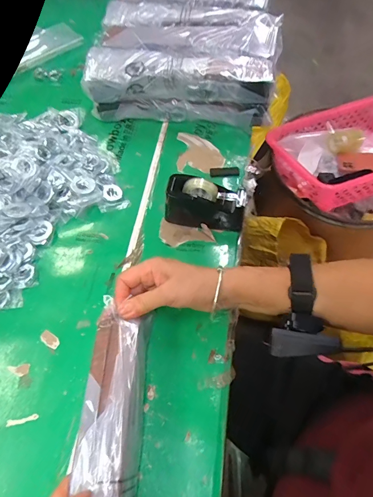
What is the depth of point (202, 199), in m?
0.453
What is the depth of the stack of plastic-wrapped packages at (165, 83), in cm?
58.4
